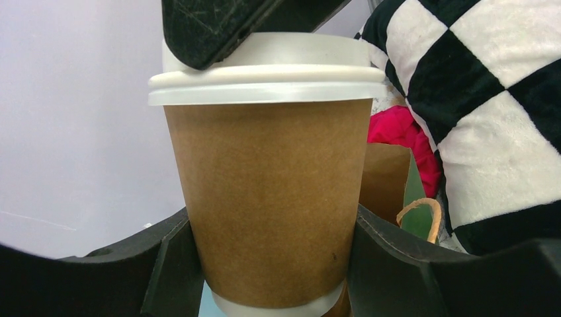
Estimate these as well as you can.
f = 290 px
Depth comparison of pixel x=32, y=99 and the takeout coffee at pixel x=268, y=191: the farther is pixel x=32, y=99.
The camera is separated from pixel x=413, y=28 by 51.7 centimetres.
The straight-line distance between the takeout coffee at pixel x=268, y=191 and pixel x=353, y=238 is 4.8 centimetres.
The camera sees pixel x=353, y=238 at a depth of 11.2 centimetres.
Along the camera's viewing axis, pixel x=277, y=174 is 8.1 centimetres out.
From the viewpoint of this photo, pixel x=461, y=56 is 42.0 centimetres away.
